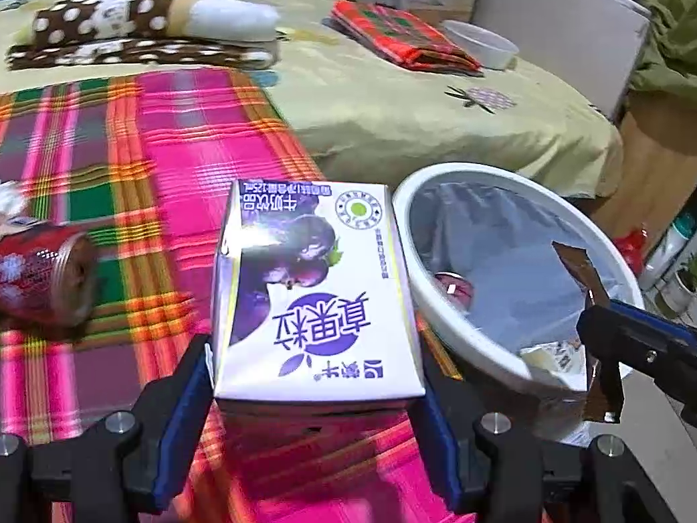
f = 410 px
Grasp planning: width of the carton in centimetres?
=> Approximately 5.1 cm.
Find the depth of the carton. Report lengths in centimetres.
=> Approximately 10.1 cm.
